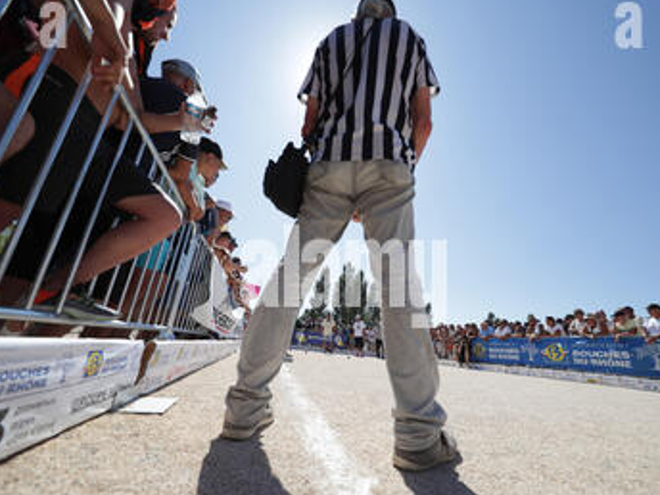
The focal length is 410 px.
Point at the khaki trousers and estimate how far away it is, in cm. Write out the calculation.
Position in the image: (396, 307)
Endpoints: (350, 165), (396, 442)
Size in the image = √((396 − 350)² + (442 − 165)²) = 281 px
Real size ≈ 94.4 cm
Depth = focal length × real size / size in the image = 410 × 94.4 / 281 = 137.7 cm
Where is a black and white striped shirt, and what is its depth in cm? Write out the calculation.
Position in the image: (369, 91)
Endpoints: (352, 160), (388, 18)
Size in the image = √((388 − 352)² + (160 − 18)²) = 146 px
Real size ≈ 52.9 cm
Depth = focal length × real size / size in the image = 410 × 52.9 / 146 = 148.6 cm
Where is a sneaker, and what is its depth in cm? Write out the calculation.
Position in the image: (428, 455)
Endpoints: (396, 465), (455, 447)
Size in the image = √((455 − 396)² + (465 − 447)²) = 62 px
Real size ≈ 18.3 cm
Depth = focal length × real size / size in the image = 410 × 18.3 / 62 = 121.0 cm
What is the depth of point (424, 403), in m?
1.256
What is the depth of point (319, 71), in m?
1.605
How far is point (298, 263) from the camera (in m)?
1.419
